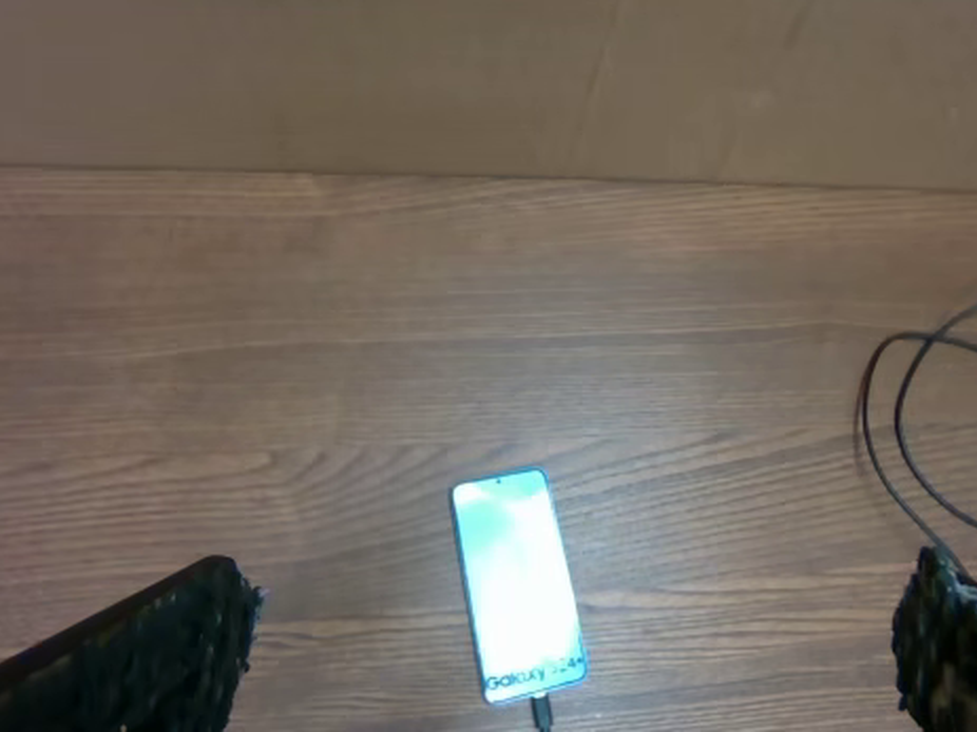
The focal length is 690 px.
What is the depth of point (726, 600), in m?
0.539
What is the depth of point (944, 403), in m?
0.641
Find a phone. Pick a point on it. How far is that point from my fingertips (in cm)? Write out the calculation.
Where the fingertips would meet: at (577, 596), depth: about 9.5 cm
Phone: at (513, 566), depth: about 51.3 cm
Ahead = object depth - fingertip depth = 51.3 - 9.5 = 41.8 cm
Right of the fingertips: about -5.2 cm
Down from the fingertips: about 12.5 cm
Distance = sqrt(ahead^2 + right^2 + down^2) = sqrt(41.8^2 + (-5.2)^2 + 12.5^2) = 43.9 cm
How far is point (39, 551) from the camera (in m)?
0.470
